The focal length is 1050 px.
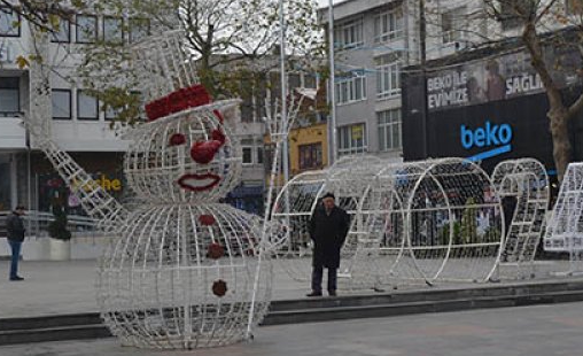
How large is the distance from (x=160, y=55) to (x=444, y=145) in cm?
3622

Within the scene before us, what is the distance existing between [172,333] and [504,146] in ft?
106

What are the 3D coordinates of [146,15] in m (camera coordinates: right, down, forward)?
(-4.74, -5.32, 34.84)

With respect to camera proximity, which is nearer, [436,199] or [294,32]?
[436,199]

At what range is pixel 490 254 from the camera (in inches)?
915

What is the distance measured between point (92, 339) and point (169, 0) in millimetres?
22295

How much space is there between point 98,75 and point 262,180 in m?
28.3

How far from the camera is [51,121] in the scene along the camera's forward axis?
45.0 meters

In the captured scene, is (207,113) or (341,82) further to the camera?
(341,82)

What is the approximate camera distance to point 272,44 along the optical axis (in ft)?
123

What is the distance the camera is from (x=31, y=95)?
4496 centimetres

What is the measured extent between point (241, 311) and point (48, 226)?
30860 mm

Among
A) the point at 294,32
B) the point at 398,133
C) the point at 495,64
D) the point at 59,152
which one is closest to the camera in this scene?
the point at 59,152

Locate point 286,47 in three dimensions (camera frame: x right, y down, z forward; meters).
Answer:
(-0.18, -4.69, 38.00)

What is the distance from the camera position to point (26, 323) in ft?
49.7

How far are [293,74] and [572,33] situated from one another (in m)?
11.1

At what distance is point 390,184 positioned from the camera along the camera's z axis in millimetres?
20637

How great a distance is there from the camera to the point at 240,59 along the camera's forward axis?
37349 mm

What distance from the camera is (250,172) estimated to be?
67606 millimetres

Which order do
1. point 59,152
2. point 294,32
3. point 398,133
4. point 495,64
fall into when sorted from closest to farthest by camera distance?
1. point 59,152
2. point 294,32
3. point 495,64
4. point 398,133

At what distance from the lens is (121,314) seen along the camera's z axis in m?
13.4

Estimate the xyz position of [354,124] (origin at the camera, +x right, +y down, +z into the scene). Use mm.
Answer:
(3595, -3063, 60275)

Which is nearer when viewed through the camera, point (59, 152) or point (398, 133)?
point (59, 152)
